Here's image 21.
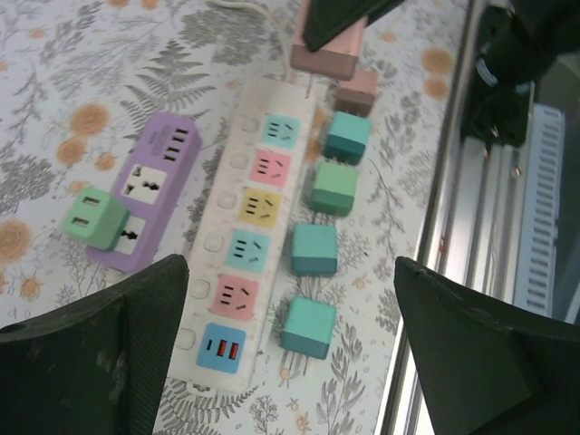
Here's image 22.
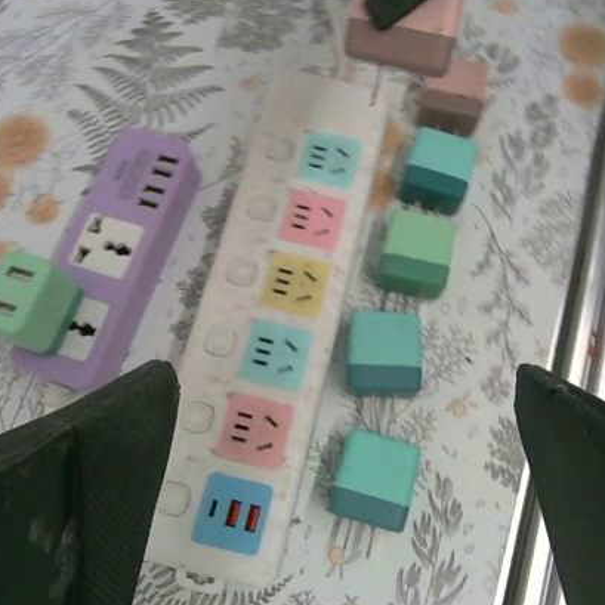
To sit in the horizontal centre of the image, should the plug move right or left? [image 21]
right

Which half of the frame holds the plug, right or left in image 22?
left

